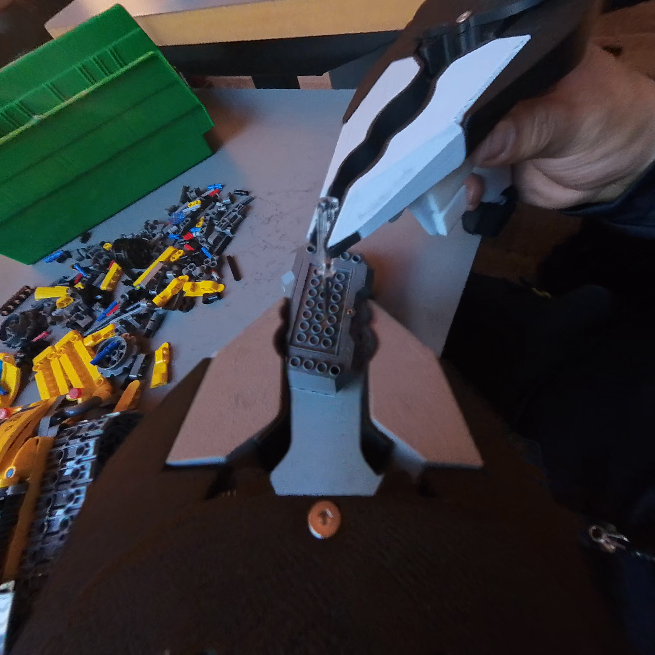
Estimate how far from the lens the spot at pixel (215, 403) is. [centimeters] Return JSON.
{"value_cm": 7.7}
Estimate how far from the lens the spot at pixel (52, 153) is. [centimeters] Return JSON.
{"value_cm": 26.7}
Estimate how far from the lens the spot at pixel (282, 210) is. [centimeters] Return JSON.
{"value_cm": 27.8}
